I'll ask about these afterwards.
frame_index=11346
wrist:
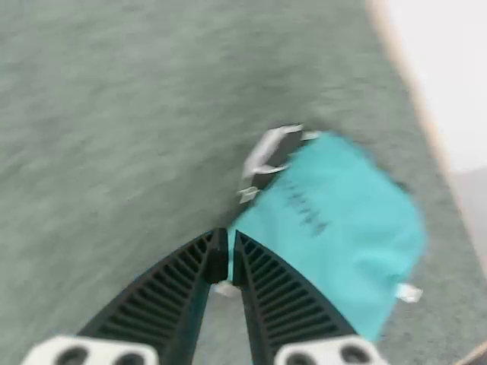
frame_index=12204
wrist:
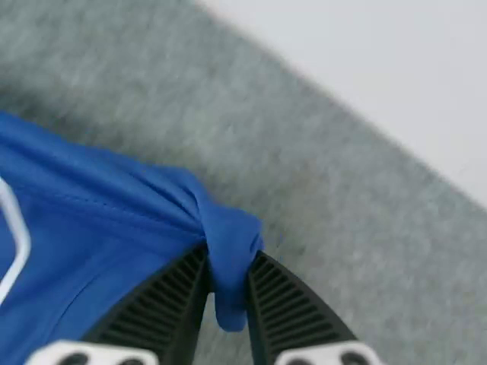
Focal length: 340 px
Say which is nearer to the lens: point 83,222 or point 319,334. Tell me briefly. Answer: Point 319,334 is nearer.
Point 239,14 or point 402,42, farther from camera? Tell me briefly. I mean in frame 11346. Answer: Point 402,42 is the more distant one.
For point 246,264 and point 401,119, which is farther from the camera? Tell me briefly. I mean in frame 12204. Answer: point 401,119
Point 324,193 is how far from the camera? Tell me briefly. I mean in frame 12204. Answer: Depth: 0.299 metres.
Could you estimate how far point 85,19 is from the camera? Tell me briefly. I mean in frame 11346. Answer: The depth is 0.319 metres.
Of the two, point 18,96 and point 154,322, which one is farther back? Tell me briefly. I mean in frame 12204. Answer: Point 18,96 is further.
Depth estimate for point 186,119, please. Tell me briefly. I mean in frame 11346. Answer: Estimated at 0.330 metres.
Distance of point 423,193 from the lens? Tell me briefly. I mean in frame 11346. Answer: About 0.394 metres from the camera.
